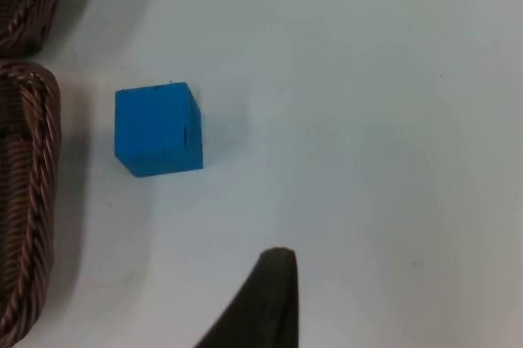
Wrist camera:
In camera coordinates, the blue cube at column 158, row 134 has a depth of 421 millimeters.
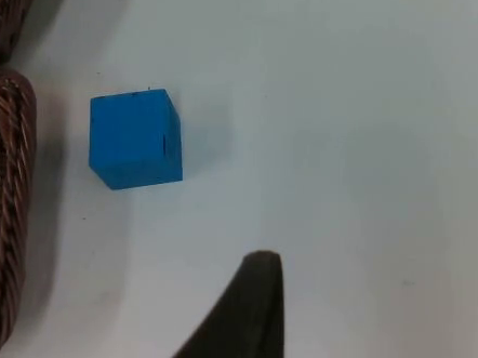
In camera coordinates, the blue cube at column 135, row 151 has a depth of 427 millimeters.
